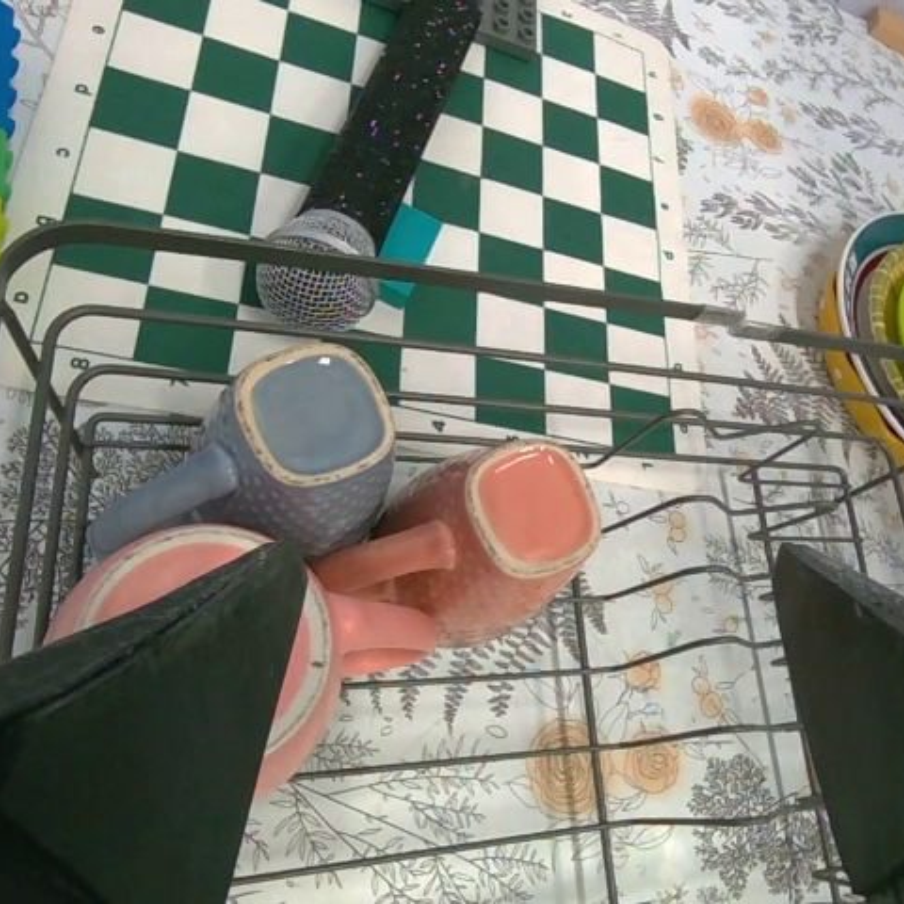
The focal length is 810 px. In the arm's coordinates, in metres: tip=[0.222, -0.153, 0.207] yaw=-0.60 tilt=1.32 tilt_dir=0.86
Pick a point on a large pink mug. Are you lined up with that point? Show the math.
Large pink mug: pixel (360, 635)
Going straight down, the gripper lands at: (391, 656)
Gap right in the picture ≈ -0.013 m
Gap up in the picture ≈ 0.001 m
Picture right, in the arm's axes = (cos(yaw), sin(yaw)) = (cos(-0.60), sin(-0.60)) = (0.825, -0.565)
Picture up, in the arm's axes = (-sin(yaw), cos(yaw)) = (0.565, 0.825)
Move = gap right × picture right + gap up × picture up = -0.013 × (0.825, -0.565) + 0.001 × (0.565, 0.825) = (-0.010, 0.008) m
Target = tip + move = (0.222, -0.153) + (-0.010, 0.008) = (0.212, -0.145) m
Length of the move = √((-0.010)² + 0.008²) = 0.013 m
Lined up (within 0.02 m)? 0.013 < 0.02, so yes
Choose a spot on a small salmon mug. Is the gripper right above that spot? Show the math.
Small salmon mug: pixel (488, 532)
Going straight down, the gripper lands at: (391, 656)
Gap right in the picture ≈ 0.022 m
Gap up in the picture ≈ 0.035 m
Picture right, in the arm's axes = (cos(yaw), sin(yaw)) = (cos(-0.60), sin(-0.60)) = (0.825, -0.565)
Picture up, in the arm's axes = (-sin(yaw), cos(yaw)) = (0.565, 0.825)
Move = gap right × picture right + gap up × picture up = 0.022 × (0.825, -0.565) + 0.035 × (0.565, 0.825) = (0.038, 0.016) m
Target = tip + move = (0.222, -0.153) + (0.038, 0.016) = (0.260, -0.137) m
Length of the move = √(0.038² + 0.016²) = 0.041 m
Lined up (within 0.02 m)? 0.041 ≥ 0.02, so no
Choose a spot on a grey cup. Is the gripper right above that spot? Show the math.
Grey cup: pixel (283, 475)
Going straight down, the gripper lands at: (391, 656)
Gap right in the picture ≈ -0.039 m
Gap up in the picture ≈ 0.043 m
Picture right, in the arm's axes = (cos(yaw), sin(yaw)) = (cos(-0.60), sin(-0.60)) = (0.825, -0.565)
Picture up, in the arm's axes = (-sin(yaw), cos(yaw)) = (0.565, 0.825)
Move = gap right × picture right + gap up × picture up = -0.039 × (0.825, -0.565) + 0.043 × (0.565, 0.825) = (-0.008, 0.058) m
Target = tip + move = (0.222, -0.153) + (-0.008, 0.058) = (0.214, -0.095) m
Length of the move = √((-0.008)² + 0.058²) = 0.059 m
Lined up (within 0.02 m)? 0.059 ≥ 0.02, so no
